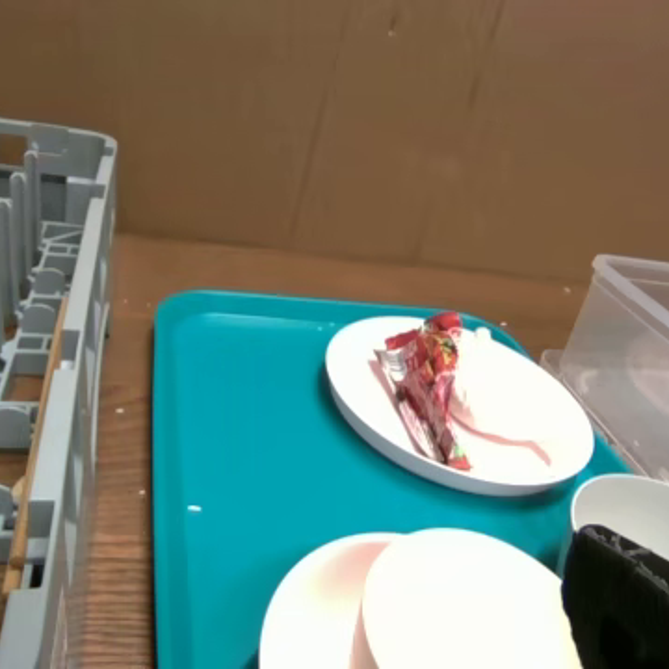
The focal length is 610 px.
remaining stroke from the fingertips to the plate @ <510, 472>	9 inches
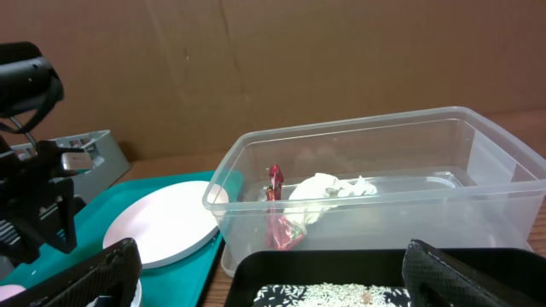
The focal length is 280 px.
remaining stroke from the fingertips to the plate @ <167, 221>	11 inches
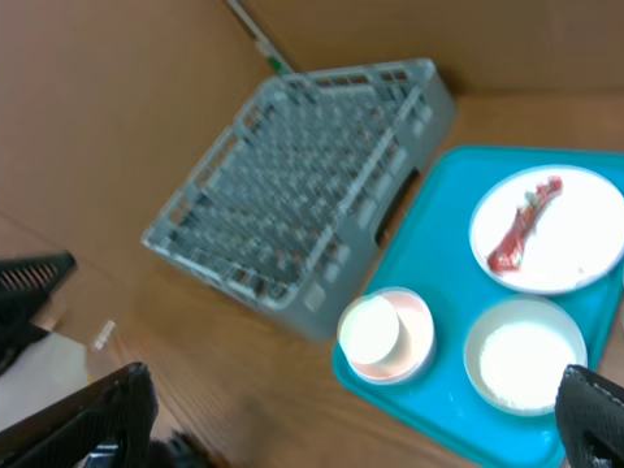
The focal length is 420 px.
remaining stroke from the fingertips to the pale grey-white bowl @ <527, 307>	12 inches
